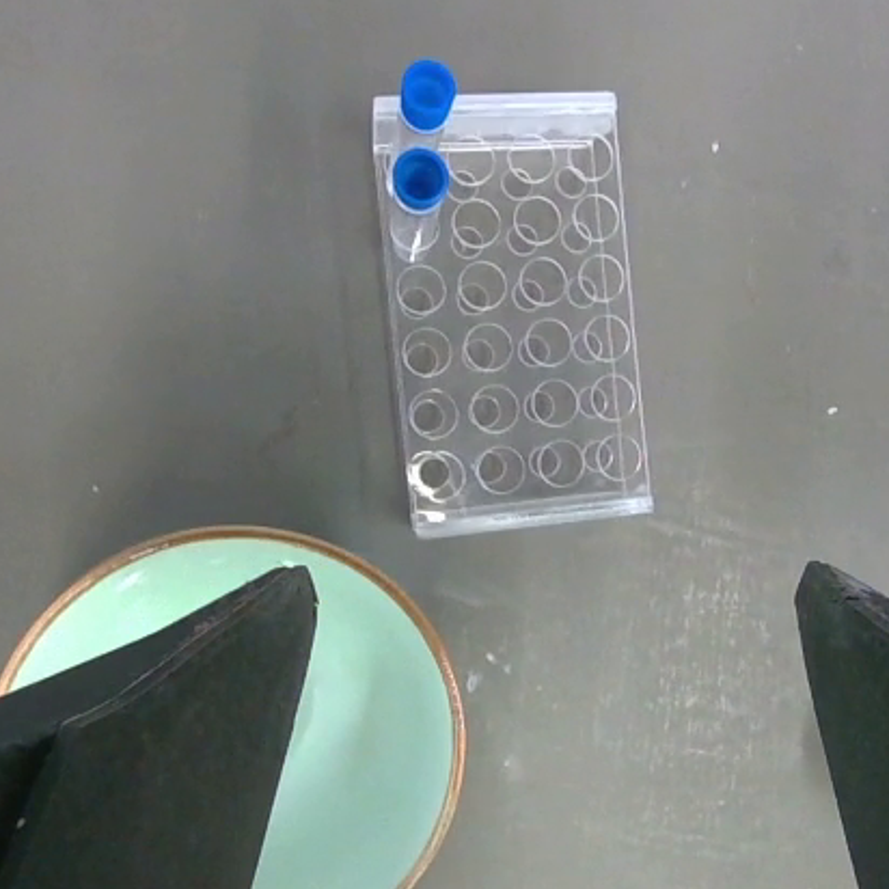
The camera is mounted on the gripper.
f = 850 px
Operator: Is the pale green bowl at (x=374, y=760) beyond a 10 inches straight-line reach from the fingertips of the gripper? (yes/no)
Robot: no
Operator: Is the blue cap at (x=428, y=85) down or up from the pale green bowl at (x=374, y=760) as it appears in the image?
Robot: up
Operator: Can you confirm whether the blue cap at (x=428, y=85) is to the right of the gripper? (yes/no)
Robot: no
